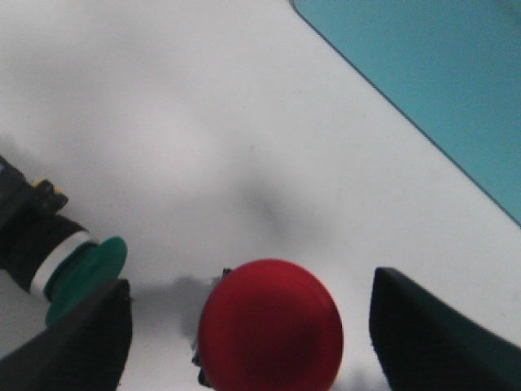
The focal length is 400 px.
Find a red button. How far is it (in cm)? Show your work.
Pixel: (272, 337)
Edges: (199, 325), (341, 325)
Span in the image = 341 − 199 = 142 px
True span ≈ 4.1 cm
Depth = focal length × true span / span in the image = 400 × 4.1 / 142 = 11.5 cm
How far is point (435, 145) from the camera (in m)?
0.218
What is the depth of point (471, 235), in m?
0.210
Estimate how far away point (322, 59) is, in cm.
22.2
